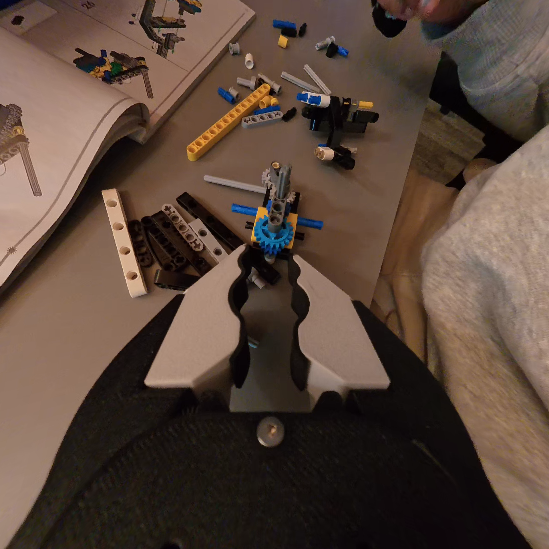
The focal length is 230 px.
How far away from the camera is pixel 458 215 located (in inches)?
8.43

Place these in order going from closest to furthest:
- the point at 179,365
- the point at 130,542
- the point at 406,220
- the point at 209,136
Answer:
the point at 130,542 < the point at 179,365 < the point at 209,136 < the point at 406,220

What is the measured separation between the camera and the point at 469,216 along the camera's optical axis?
16.3cm

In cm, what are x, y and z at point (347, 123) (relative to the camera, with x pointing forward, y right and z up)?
(19.6, 6.2, 12.9)

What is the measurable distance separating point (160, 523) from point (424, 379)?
2.68 inches

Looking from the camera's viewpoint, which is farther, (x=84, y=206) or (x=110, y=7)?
(x=110, y=7)

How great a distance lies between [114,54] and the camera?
174mm

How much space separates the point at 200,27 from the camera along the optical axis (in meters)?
0.205

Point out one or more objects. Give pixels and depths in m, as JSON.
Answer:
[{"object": "yellow beam", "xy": [228, 121], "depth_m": 0.181}, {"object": "small lego assembly", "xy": [274, 226], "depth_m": 0.116}, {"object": "grey table", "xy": [74, 341], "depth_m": 0.123}, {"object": "black sub-assembly", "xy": [335, 118], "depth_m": 0.176}, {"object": "grey sleeve", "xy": [490, 297], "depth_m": 0.151}, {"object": "open instruction booklet", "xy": [74, 98], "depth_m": 0.130}]

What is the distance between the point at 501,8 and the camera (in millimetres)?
184

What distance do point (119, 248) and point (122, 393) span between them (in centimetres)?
10.1

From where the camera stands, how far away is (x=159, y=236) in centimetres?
14.2

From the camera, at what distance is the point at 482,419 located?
15.1cm

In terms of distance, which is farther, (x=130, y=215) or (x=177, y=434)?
(x=130, y=215)

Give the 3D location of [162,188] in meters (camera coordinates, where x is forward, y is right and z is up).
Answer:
(0.159, -0.077, 0.059)

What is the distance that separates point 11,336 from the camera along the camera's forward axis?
4.60 inches

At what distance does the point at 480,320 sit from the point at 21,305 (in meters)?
0.279

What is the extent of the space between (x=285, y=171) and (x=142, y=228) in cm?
9.3
